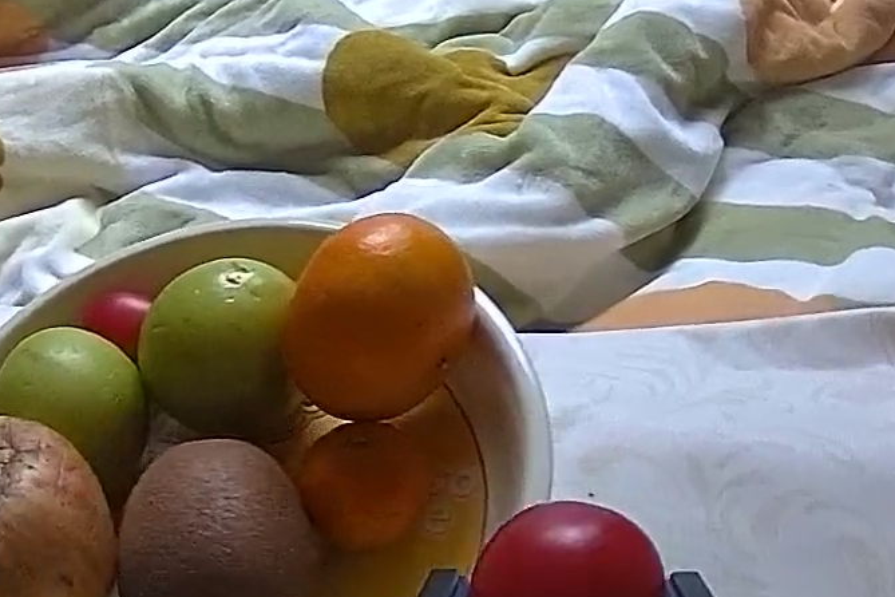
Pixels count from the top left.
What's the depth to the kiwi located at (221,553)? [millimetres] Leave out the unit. 226
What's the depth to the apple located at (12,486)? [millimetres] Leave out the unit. 204
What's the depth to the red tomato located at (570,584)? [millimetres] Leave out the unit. 130
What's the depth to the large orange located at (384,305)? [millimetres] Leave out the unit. 253
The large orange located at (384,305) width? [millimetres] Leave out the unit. 45
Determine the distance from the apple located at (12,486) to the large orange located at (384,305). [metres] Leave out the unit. 0.104
